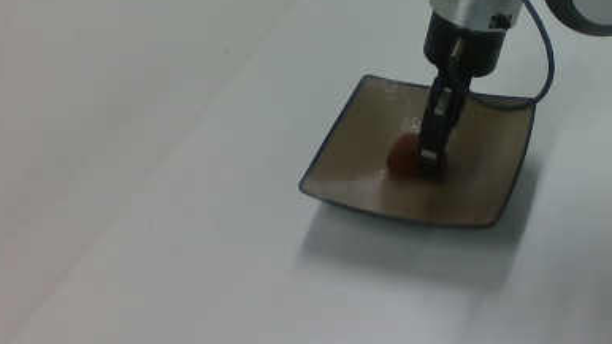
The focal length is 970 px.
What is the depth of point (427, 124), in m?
0.92
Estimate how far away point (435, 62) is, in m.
0.93
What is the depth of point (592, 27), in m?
0.80
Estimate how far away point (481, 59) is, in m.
0.91
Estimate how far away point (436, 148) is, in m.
0.94
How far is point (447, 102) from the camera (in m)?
0.93
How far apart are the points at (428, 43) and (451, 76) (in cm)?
3.9
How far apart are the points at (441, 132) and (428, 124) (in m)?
0.01
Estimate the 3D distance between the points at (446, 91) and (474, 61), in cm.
4.3
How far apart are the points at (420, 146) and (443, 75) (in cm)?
7.6
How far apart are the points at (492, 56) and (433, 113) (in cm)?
7.8
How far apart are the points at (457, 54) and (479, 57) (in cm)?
2.1
